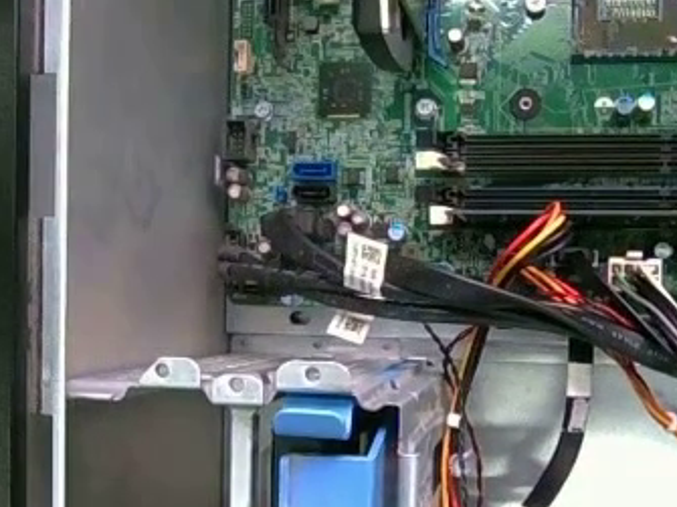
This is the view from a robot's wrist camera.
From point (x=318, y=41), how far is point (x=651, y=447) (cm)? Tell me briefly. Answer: The 3D distance between point (x=318, y=41) and point (x=651, y=447) comes to 21.0 cm.
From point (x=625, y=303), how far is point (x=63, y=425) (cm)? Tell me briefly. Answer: The 3D distance between point (x=625, y=303) and point (x=63, y=425) comes to 16.7 cm.
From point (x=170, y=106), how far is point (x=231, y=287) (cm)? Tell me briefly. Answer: The 3D distance between point (x=170, y=106) and point (x=231, y=287) comes to 7.8 cm.
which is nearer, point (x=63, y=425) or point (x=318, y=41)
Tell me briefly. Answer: Comparing point (x=63, y=425) with point (x=318, y=41), the nearer to the camera is point (x=63, y=425).
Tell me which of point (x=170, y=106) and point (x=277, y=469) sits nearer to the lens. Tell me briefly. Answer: Point (x=170, y=106) and point (x=277, y=469) differ in depth, and the closer of them is point (x=277, y=469).
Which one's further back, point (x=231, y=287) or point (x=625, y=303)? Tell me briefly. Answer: Between point (x=231, y=287) and point (x=625, y=303), the greater distance from the camera belongs to point (x=231, y=287).
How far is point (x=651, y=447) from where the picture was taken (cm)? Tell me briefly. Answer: Along the camera's viewing axis, point (x=651, y=447) is 30.6 cm out.
